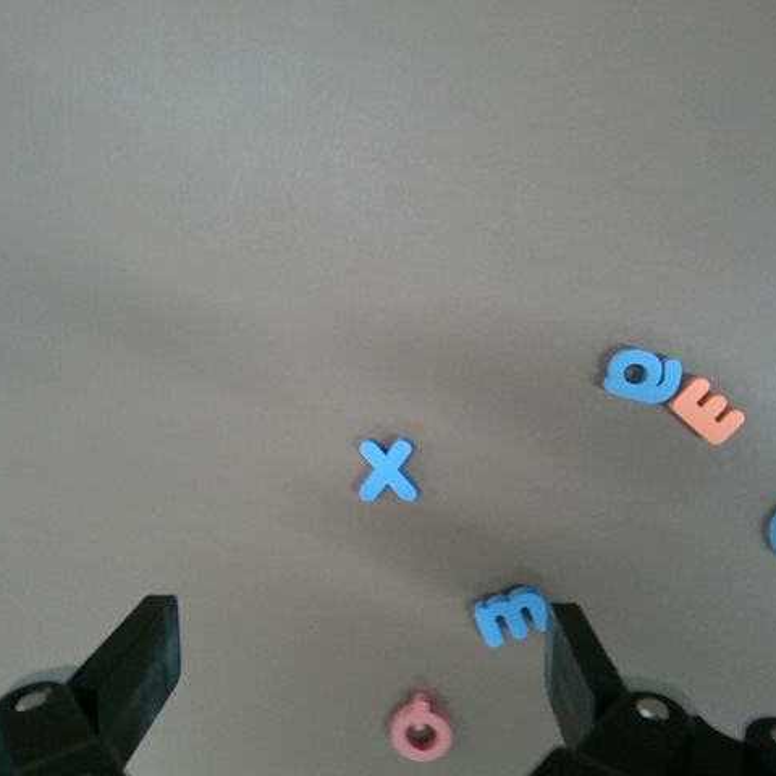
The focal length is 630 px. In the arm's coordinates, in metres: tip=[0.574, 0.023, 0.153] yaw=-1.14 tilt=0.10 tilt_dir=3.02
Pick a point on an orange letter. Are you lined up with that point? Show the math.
Orange letter: pixel (705, 411)
Spot straight below the gripper: (398, 465)
Gap right in the picture ≈ 0.148 m
Gap up in the picture ≈ 0.027 m
Picture right, in the arm's axes = (cos(yaw), sin(yaw)) = (cos(-1.14), sin(-1.14)) = (0.418, -0.909)
Picture up, in the arm's axes = (-sin(yaw), cos(yaw)) = (0.909, 0.418)
Move = gap right · picture right + gap up · picture up = 0.148 · (0.418, -0.909) + 0.027 · (0.909, 0.418) = (0.086, -0.123) m
Goal = tip + move = (0.574, 0.023) + (0.086, -0.123) = (0.660, -0.100) m
Length of the move = √(0.086² + (-0.123)²) = 0.150 m
Lined up (within 0.02 m)? 0.150 ≥ 0.02, so no
